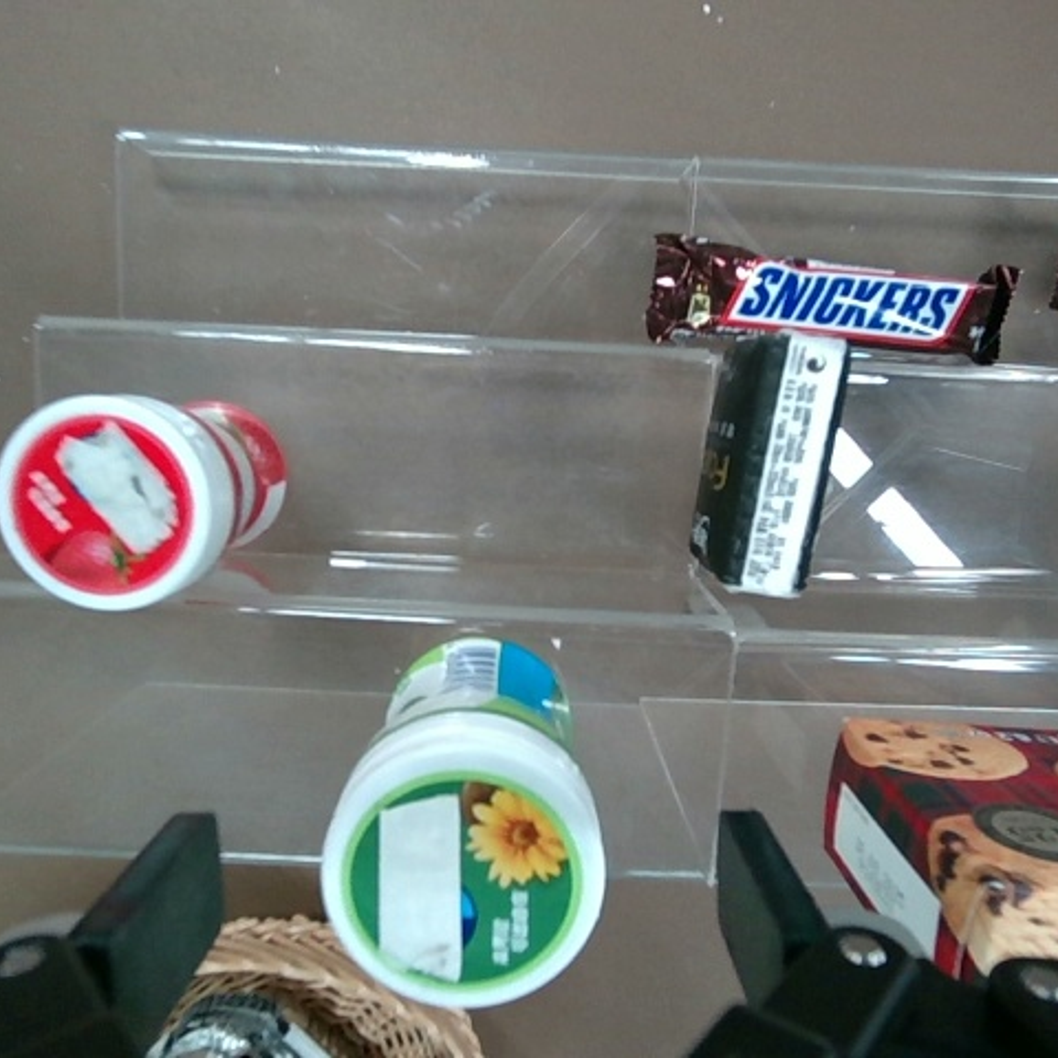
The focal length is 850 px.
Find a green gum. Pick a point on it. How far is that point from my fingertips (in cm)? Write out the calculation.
Where the fingertips would meet: pixel (472, 822), depth ~ 15.5 cm
Green gum: pixel (468, 862), depth ~ 16.0 cm
Ahead = object depth - fingertip depth = 16.0 - 15.5 = 0.5 cm
Right of the fingertips ~ -0.1 cm
Down from the fingertips ~ 0.9 cm
Total distance = sqrt(ahead**2 + right**2 + down**2) = sqrt(0.5**2 + (-0.1)**2 + 0.9**2) = 1.0 cm
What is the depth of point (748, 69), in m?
0.361
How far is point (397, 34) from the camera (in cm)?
35.6
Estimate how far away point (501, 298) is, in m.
0.371
